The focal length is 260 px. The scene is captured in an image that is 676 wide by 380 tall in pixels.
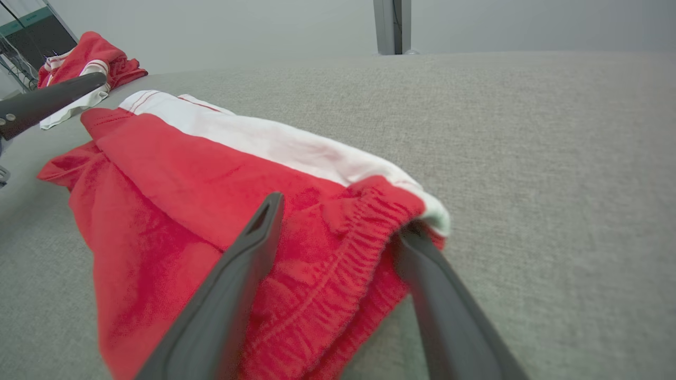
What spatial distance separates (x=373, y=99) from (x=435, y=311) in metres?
0.185

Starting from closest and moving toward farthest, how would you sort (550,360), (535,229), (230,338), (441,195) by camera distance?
(230,338), (550,360), (535,229), (441,195)

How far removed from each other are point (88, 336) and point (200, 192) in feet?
0.300

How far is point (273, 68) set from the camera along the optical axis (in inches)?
12.83

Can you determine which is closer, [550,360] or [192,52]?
[550,360]

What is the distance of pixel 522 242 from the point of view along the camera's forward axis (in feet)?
0.367

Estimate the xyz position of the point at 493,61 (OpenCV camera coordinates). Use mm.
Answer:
(145, -117, 236)

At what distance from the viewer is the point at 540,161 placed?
13.9 cm

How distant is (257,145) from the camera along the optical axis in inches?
6.50

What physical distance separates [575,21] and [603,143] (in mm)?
455

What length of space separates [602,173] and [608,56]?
0.172 metres

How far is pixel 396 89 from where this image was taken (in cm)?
22.2

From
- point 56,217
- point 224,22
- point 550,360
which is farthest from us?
point 224,22

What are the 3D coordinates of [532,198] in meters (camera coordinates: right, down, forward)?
(0.096, 0.005, 0.125)

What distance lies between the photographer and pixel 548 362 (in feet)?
0.275

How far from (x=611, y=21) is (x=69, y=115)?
863mm

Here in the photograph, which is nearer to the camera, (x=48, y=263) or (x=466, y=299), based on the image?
(x=466, y=299)

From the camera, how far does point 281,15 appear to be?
1.860ft

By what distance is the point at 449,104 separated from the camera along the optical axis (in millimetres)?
191

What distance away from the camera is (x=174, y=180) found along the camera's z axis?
0.155 m

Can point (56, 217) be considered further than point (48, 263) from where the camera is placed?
Yes

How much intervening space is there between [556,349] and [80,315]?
0.222m

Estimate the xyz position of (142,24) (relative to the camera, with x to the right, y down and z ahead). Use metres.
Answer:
(-0.536, -0.453, 0.692)
